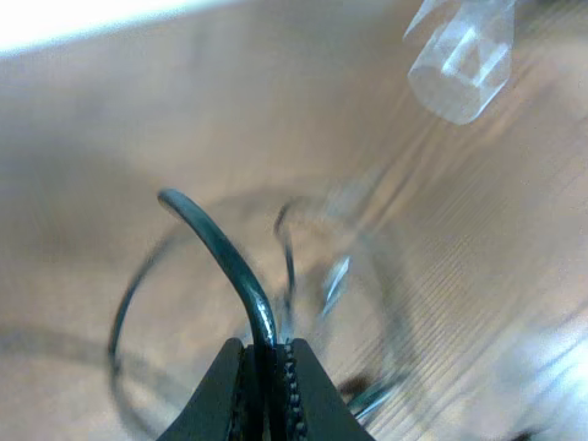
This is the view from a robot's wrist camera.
What's the depth of the spot at pixel (314,284) in this frame? (Unit: meters)
0.341
How much distance separates the camera from the spot at pixel (240,143)? (Unit: meters)
0.361
The spot at pixel (522,41) further away than the spot at pixel (294,164)? Answer yes or no.
yes
Under 0.2 m from the camera, the spot at pixel (467,390)? Answer yes or no.
no
Distance of the spot at pixel (440,316) from the lens? (Unit: meters)
0.380
Say the depth of the spot at pixel (130,42). (Unit: meters)
0.353
